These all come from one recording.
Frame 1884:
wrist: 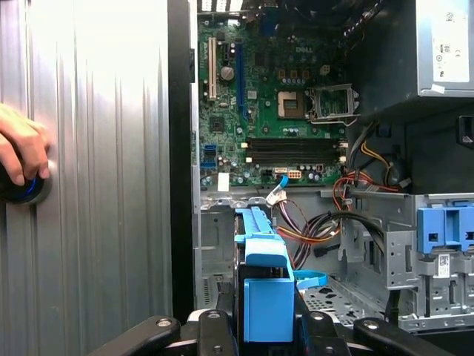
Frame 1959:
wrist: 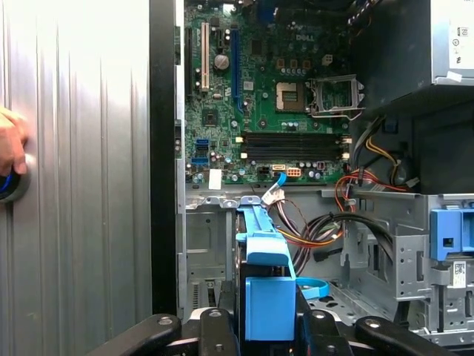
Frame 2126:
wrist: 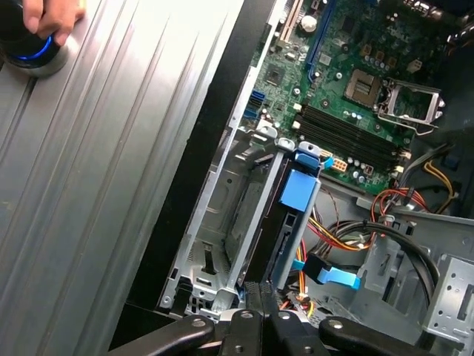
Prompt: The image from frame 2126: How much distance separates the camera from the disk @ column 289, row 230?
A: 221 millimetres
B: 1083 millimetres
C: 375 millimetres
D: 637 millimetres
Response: A

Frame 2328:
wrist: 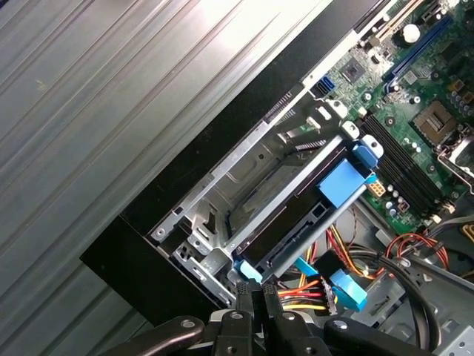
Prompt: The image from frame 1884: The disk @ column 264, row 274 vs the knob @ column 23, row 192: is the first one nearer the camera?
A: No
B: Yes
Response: B

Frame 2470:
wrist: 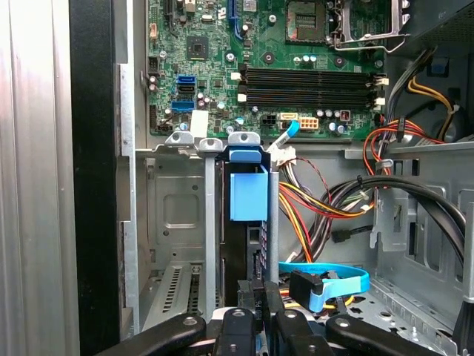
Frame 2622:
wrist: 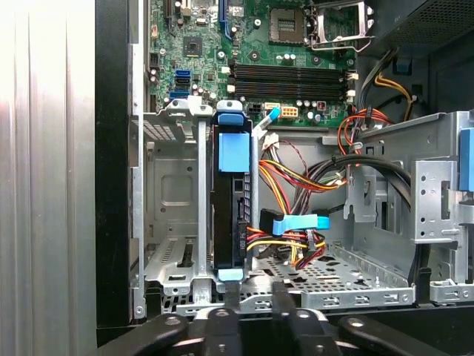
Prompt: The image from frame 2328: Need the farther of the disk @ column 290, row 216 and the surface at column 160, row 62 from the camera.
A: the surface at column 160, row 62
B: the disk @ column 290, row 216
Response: A

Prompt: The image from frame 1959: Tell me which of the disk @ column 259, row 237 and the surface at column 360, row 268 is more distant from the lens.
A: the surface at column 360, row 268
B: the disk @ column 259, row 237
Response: A

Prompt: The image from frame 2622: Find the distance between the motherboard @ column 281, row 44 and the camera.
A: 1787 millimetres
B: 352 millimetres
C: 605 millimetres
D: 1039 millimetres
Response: B

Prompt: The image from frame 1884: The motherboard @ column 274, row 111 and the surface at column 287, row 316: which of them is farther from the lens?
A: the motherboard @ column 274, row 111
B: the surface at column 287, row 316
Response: A

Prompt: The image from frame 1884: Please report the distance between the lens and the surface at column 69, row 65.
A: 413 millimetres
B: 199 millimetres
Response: A

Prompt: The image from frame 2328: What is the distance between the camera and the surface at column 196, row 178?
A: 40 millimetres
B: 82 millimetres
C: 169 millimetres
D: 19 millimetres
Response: C

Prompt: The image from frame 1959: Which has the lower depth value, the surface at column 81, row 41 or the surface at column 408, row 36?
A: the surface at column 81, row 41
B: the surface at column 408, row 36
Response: B

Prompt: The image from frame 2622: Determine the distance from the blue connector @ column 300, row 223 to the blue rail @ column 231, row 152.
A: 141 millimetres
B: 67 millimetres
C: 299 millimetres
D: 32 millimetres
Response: B

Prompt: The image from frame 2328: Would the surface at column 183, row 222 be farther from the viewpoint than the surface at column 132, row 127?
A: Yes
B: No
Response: B

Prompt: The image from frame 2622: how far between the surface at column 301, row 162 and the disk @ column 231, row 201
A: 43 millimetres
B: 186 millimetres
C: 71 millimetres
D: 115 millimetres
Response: B

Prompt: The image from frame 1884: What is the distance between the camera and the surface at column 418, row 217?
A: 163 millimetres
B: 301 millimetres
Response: B

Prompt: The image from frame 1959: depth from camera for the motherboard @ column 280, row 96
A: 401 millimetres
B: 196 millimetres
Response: A

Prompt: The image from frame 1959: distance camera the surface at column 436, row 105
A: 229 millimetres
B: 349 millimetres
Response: B

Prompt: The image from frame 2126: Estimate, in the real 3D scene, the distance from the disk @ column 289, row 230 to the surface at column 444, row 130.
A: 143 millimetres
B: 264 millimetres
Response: B

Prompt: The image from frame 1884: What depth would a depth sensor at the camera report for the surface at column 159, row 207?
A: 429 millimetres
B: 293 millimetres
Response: A

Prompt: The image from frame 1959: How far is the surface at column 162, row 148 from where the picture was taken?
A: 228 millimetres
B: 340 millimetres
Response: A

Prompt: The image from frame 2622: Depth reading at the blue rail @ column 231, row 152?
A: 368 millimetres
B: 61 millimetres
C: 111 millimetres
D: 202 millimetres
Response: D

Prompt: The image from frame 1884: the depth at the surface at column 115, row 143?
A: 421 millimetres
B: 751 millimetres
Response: A

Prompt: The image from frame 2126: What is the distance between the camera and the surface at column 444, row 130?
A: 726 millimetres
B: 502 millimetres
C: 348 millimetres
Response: C

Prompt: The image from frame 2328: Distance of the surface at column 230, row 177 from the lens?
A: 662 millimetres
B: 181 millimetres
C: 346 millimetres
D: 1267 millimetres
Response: C

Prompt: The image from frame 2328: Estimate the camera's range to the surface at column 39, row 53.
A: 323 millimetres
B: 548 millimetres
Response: A

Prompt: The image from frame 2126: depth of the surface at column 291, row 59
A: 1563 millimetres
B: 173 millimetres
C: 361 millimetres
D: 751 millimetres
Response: C

